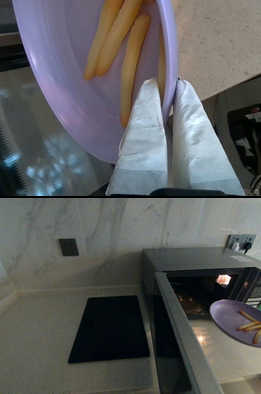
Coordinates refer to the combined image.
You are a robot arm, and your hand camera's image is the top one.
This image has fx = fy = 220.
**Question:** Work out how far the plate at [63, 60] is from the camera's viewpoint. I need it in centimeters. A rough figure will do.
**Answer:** Roughly 22 centimeters from the viewpoint.

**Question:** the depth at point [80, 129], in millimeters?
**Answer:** Around 210 millimeters.

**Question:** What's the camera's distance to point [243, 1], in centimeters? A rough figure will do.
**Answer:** Point [243, 1] sits about 22 centimeters away.

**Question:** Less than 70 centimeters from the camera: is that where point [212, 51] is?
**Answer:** Yes

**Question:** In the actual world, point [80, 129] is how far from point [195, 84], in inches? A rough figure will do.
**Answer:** Best guess: 7 inches.

